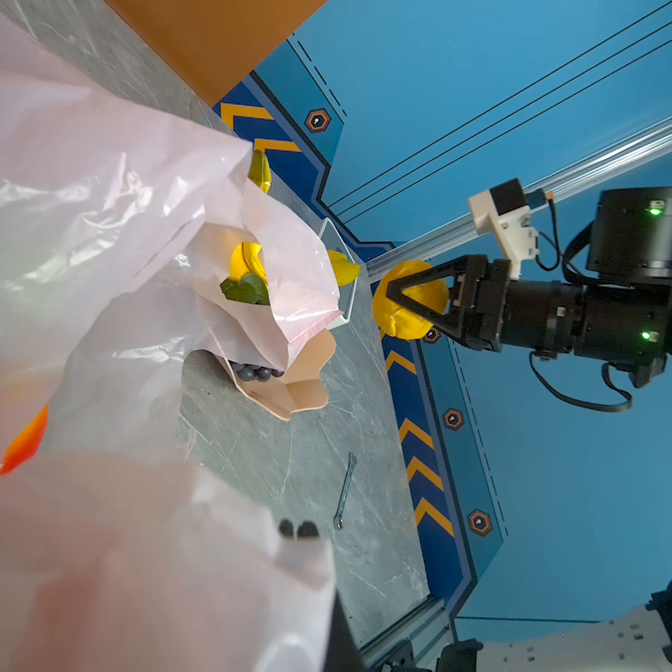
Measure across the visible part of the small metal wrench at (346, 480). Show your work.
Actual span ≈ 11.6 cm
Edge pixels: (336, 528), (352, 453)
Span in the image = √((352 − 336)² + (528 − 453)²) = 77 px
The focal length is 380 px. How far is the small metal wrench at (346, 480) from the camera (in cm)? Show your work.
Depth = focal length × actual span / span in the image = 380 × 11.6 / 77 = 57.2 cm
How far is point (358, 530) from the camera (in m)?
0.571
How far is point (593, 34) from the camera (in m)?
0.574
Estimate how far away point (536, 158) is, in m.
0.777
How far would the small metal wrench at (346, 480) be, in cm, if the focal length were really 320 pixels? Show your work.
Depth = focal length × actual span / span in the image = 320 × 11.6 / 77 = 48.2 cm
